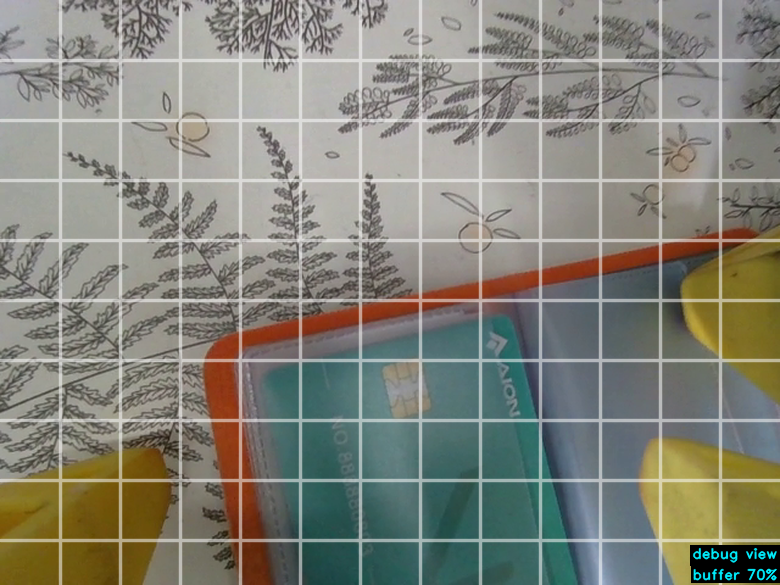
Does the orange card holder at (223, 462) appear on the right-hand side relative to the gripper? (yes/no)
no

